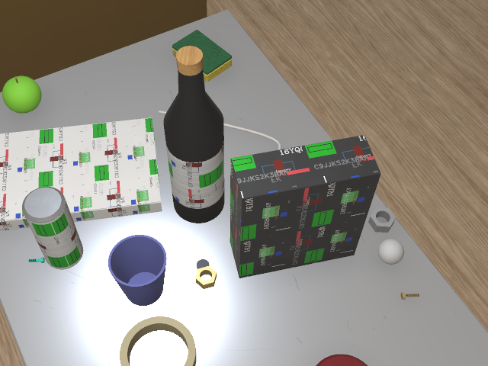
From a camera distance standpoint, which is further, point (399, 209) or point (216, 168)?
point (399, 209)

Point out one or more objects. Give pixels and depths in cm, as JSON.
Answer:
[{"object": "can", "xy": [52, 227], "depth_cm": 82.9}, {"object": "cup", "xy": [139, 268], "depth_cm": 91.0}]

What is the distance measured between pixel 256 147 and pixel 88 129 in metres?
0.263

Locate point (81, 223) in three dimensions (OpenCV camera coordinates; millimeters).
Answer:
(-235, 59, 964)

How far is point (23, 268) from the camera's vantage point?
922 mm

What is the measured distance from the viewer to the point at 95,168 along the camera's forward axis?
98.8 cm

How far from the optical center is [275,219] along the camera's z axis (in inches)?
31.78

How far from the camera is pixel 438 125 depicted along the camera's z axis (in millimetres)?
1926

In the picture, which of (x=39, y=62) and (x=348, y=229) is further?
(x=39, y=62)

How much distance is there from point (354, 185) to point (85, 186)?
1.336 feet

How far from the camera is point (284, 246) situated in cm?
87.2

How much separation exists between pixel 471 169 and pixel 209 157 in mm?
1201

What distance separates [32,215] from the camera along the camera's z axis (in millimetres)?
814

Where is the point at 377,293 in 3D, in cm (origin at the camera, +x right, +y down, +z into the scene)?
(18.3, 15.2, 91.0)

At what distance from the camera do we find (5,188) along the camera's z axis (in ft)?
3.165

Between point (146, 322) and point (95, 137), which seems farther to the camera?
point (95, 137)

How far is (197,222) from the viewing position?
96.6 cm

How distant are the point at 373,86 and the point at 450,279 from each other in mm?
652
